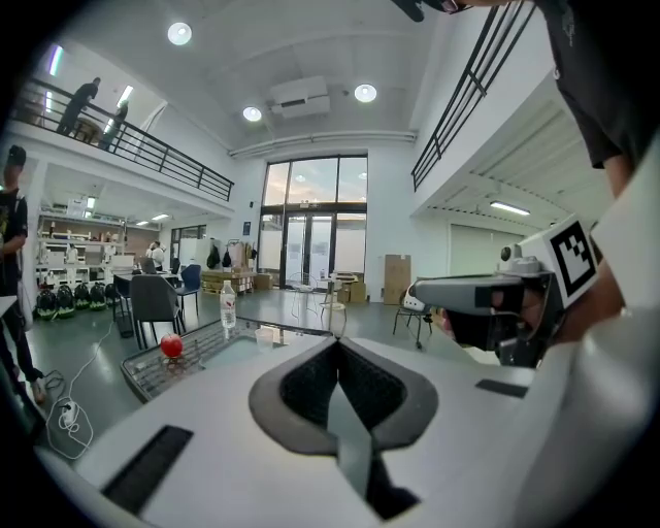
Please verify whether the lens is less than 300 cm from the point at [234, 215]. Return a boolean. False
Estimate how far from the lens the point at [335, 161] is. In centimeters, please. Close to 449.5 cm.
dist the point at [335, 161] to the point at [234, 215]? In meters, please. My estimate is 3.733 m.
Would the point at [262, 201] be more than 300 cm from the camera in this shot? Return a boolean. True
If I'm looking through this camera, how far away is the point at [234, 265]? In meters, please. 4.013 m.
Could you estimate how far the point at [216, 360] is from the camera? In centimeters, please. Estimated at 39.1 cm.
